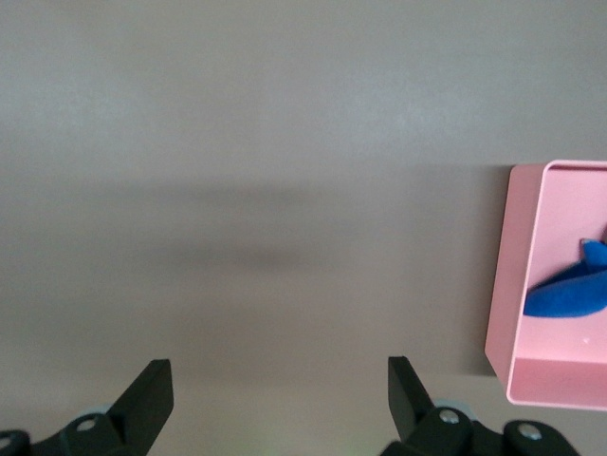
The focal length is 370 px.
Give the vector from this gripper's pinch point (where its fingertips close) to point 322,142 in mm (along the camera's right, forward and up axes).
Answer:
(36, 368, 185)

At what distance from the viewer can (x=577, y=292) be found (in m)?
0.494

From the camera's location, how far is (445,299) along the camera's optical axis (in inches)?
22.44

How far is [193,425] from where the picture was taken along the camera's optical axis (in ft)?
2.173

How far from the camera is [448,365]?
59.5 cm

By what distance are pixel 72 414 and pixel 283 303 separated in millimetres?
467

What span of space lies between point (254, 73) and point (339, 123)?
5.45 inches

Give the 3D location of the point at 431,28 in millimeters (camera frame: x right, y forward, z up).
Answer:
(168, 487, 269)

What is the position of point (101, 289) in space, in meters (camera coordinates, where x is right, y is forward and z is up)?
(-0.344, 0.615, -0.101)

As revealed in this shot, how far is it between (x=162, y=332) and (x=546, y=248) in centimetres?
62.7

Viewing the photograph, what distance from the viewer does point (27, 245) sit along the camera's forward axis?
0.608 metres

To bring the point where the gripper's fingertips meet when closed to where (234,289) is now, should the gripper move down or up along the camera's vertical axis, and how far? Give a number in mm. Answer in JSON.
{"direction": "down", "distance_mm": 37}

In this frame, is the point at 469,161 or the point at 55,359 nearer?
the point at 469,161

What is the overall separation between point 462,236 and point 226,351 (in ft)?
1.393

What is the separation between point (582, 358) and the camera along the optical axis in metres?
0.575

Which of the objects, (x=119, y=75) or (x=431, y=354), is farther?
(x=431, y=354)

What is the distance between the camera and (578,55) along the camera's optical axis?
480 millimetres

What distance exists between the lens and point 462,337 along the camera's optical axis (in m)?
0.582

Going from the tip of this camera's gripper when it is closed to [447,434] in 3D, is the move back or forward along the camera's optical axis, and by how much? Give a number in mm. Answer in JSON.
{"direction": "back", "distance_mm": 67}

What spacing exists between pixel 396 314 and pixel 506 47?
40.9 centimetres

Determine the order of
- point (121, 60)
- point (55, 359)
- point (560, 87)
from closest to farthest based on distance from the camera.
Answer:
1. point (560, 87)
2. point (121, 60)
3. point (55, 359)

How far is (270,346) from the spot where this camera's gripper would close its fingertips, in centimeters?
47.2

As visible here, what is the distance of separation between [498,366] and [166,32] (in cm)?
67.4

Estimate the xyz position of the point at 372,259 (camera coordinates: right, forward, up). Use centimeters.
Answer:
(10.2, 56.5, -4.7)

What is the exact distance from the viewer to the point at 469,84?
0.499 metres

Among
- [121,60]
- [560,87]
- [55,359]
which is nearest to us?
[560,87]

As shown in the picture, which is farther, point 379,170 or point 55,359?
point 55,359
